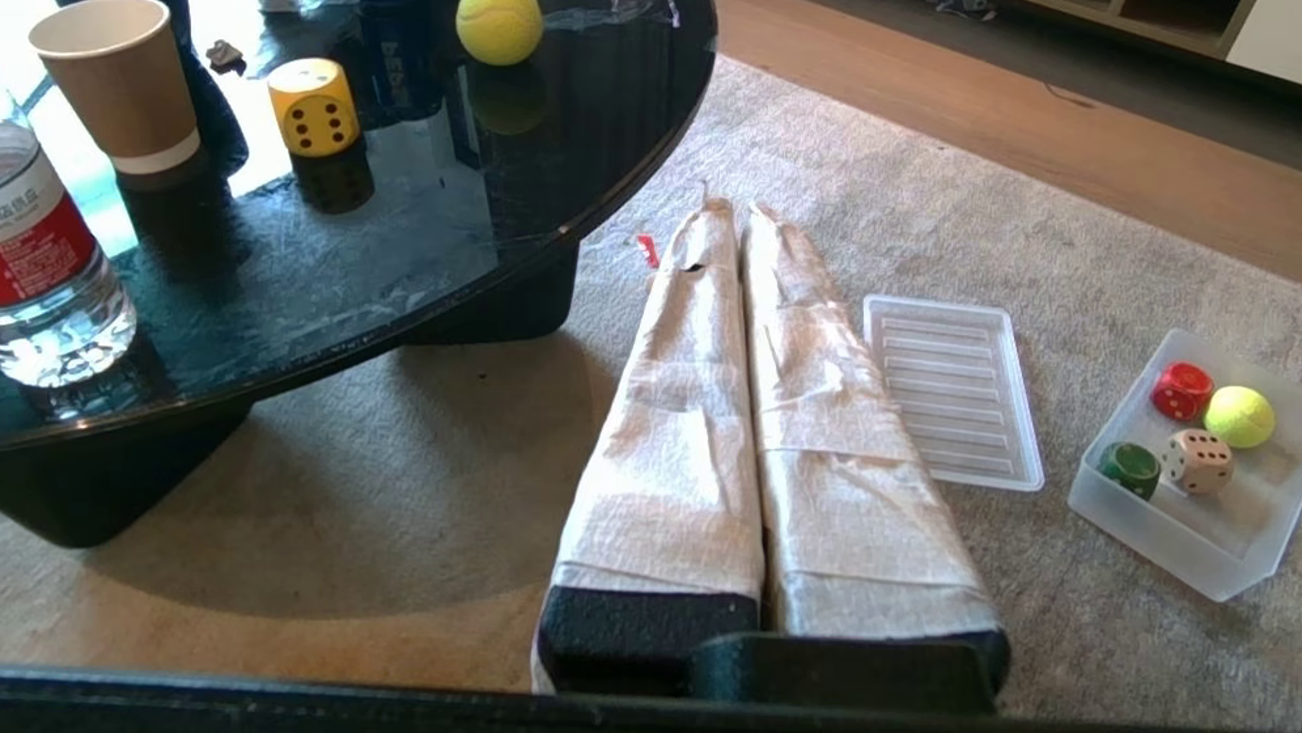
(1) Real-world size check: is the brown paper cup seen at (105,43) or the yellow die seen at (308,80) larger?
(1) the brown paper cup
(2) the yellow die
Solution: 1
(2) In the photo, does the yellow die seen at (308,80) lie right or left of the brown paper cup seen at (105,43)?
(1) left
(2) right
Solution: 2
(3) If a person carried the yellow die seen at (308,80) to the beige die seen at (1197,462), would they be moving it farther from the camera or closer to the camera?
(1) closer
(2) farther
Solution: 2
(4) Which direction, right or left, would a robot push the yellow die seen at (308,80) to get it to the beige die seen at (1197,462)?
(1) right
(2) left
Solution: 1
(5) Quick one: in the image, is the brown paper cup seen at (105,43) right of the green die seen at (1128,462) or left of it?
(1) right
(2) left
Solution: 2
(6) would the yellow die seen at (308,80) travel farther from the camera or closer to it on its way to the green die seen at (1128,462)?
(1) closer
(2) farther
Solution: 2
